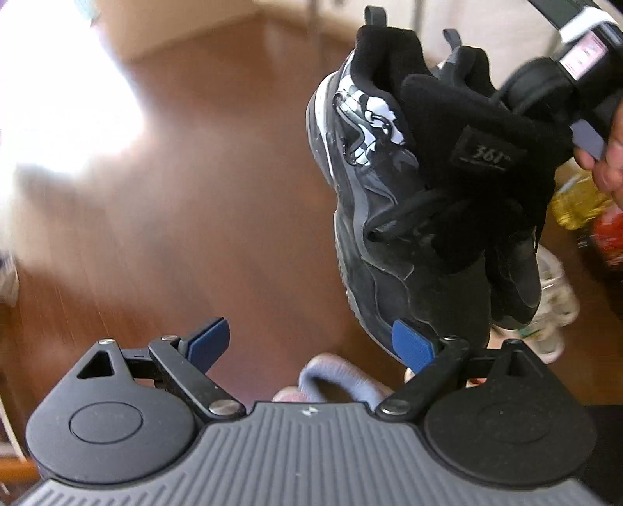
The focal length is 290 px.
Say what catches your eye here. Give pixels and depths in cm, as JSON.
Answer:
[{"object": "white shoe", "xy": [557, 308], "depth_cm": 42.1}]

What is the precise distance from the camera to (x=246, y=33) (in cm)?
97.1

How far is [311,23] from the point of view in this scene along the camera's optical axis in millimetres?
878

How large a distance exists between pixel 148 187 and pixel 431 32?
898mm

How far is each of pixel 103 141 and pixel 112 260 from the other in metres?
0.554

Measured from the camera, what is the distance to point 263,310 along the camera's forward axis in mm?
560

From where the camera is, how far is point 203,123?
30.46 inches

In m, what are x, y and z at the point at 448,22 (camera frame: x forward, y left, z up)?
(0.509, -0.349, 0.593)

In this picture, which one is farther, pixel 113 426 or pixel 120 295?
pixel 120 295

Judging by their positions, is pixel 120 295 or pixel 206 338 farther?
pixel 120 295

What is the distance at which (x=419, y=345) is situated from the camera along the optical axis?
0.359 feet

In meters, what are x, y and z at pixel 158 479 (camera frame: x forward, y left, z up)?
(0.036, 0.028, -0.041)

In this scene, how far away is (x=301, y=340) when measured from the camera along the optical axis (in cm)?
53.2

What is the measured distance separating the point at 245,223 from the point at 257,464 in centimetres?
61.2

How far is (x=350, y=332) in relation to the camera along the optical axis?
0.525m

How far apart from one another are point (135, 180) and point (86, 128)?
0.622 metres

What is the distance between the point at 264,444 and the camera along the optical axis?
0.049 meters

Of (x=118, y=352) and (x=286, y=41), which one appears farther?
(x=286, y=41)
